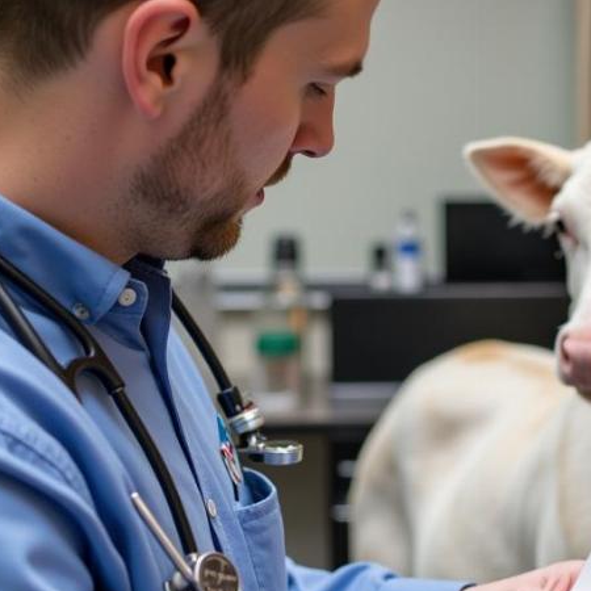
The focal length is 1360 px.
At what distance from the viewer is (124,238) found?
0.85 meters

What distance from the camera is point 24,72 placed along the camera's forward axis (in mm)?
814

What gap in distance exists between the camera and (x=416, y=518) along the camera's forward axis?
6.93 ft

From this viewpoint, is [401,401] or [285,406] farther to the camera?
[285,406]

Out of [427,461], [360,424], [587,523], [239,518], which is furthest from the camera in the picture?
[360,424]

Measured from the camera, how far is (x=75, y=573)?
0.71 meters

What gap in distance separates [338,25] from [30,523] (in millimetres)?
356

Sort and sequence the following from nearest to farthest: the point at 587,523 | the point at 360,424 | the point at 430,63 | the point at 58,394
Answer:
1. the point at 58,394
2. the point at 587,523
3. the point at 360,424
4. the point at 430,63

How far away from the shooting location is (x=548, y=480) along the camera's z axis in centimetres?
164

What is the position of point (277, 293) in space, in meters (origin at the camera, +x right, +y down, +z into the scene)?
(-0.04, 0.00, 3.26)

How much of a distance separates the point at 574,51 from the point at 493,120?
0.28 metres

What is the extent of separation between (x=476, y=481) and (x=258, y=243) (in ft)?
6.58

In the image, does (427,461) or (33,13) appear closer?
(33,13)

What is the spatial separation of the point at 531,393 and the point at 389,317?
101 cm

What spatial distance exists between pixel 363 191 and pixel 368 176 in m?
0.04

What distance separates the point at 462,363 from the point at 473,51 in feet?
5.63

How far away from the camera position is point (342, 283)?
377 centimetres

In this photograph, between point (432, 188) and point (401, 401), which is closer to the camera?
point (401, 401)

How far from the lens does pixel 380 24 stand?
3755 mm

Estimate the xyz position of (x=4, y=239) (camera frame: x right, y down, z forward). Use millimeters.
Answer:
(-169, -32, 812)

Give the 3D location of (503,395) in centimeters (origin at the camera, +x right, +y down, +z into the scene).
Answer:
(32, 15, 208)

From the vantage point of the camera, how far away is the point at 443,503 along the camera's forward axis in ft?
6.58

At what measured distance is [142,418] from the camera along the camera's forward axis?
881mm
